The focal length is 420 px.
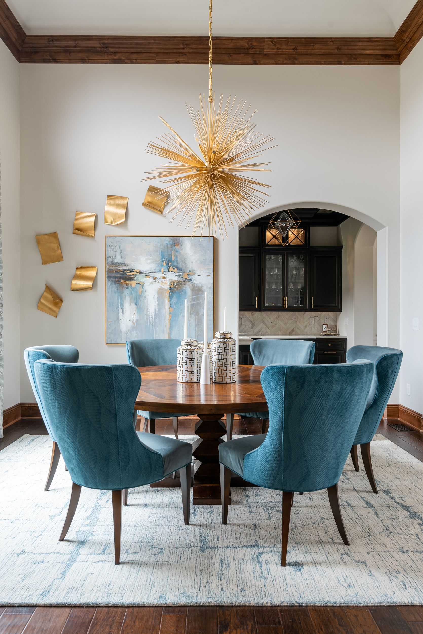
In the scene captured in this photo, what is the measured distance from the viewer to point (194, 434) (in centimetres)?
371

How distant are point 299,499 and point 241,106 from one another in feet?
11.8

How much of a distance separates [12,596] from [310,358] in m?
2.20

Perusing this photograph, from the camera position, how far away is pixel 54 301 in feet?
13.6

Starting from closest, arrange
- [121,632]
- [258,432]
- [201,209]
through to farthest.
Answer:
1. [121,632]
2. [201,209]
3. [258,432]

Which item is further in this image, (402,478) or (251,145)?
(251,145)

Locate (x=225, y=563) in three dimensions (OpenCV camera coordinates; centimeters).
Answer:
(6, 104, 180)

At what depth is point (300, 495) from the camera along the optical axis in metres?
2.52

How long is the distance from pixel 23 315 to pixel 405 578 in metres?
3.76

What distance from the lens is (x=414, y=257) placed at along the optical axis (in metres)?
3.97

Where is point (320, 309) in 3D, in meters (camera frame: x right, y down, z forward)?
(1.62, -0.11, 6.29)

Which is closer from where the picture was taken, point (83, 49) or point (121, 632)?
point (121, 632)

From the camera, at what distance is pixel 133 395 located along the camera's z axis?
1682 mm

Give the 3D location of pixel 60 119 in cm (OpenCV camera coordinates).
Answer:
(-149, -194, 418)

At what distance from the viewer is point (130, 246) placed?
4.17m

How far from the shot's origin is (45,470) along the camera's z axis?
289 cm

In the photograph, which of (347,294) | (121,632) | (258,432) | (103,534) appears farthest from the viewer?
(347,294)

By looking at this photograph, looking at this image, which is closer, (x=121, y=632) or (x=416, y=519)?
(x=121, y=632)

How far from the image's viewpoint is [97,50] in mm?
4160

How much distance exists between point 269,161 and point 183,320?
179 centimetres

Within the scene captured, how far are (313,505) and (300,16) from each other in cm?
419

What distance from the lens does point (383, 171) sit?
166 inches

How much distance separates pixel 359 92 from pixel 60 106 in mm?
2972
